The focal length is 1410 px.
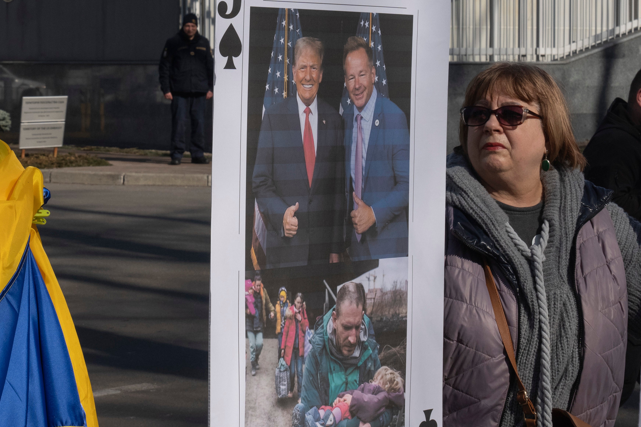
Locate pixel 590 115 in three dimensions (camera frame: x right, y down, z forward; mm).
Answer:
(3555, -1286, 18657)

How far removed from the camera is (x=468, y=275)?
3228 millimetres

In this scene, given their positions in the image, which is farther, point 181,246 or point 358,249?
point 181,246

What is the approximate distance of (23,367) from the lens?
2.73m

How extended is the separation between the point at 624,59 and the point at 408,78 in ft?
52.7

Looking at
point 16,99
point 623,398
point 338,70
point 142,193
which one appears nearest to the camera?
point 338,70

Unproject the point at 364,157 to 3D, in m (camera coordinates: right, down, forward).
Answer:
(0.09, -0.12, 2.98)

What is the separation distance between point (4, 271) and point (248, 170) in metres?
0.51

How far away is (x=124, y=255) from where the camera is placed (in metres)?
11.9

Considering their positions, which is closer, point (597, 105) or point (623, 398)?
point (623, 398)

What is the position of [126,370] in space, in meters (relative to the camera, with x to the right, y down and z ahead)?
(-1.10, 0.89, 7.95)

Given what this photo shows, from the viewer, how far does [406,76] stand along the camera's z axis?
3065 millimetres

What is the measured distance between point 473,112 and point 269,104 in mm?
701

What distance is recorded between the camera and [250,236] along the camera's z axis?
272 cm

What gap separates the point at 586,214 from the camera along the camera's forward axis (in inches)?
129

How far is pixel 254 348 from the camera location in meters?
2.78

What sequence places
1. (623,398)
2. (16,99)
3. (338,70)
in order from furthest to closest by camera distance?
(16,99), (623,398), (338,70)

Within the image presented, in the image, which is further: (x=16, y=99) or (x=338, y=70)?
(x=16, y=99)

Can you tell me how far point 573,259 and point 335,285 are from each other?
627mm

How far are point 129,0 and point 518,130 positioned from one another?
1935 cm

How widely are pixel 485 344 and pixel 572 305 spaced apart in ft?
0.71

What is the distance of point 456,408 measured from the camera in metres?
3.22

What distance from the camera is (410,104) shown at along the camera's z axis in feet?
10.1
